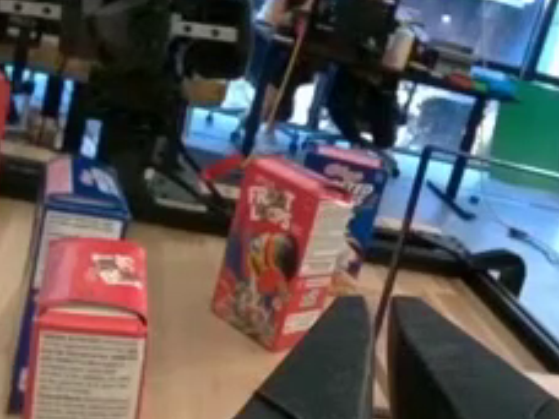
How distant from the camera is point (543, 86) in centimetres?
458.1

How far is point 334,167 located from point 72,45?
23.8 centimetres

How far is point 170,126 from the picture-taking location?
2.433ft

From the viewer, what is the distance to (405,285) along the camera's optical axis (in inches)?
30.23

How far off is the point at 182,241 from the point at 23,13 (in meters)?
0.25

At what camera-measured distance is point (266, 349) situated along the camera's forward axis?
0.57m

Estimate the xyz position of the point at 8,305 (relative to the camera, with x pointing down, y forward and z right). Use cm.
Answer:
(6.3, 53.3, -17.7)

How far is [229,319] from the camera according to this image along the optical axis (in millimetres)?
596

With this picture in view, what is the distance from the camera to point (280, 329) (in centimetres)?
56.4

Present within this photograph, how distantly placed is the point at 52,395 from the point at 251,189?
1.030 feet

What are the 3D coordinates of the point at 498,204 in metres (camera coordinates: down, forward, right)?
(-0.030, 4.600, 1.287)

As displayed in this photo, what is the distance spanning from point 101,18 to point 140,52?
0.111ft

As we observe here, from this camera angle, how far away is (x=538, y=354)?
67.6 cm

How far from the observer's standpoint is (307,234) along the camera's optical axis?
21.51 inches

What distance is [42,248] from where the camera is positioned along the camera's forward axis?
0.40m

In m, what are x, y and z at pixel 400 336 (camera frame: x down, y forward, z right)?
(0.015, 0.092, 0.014)
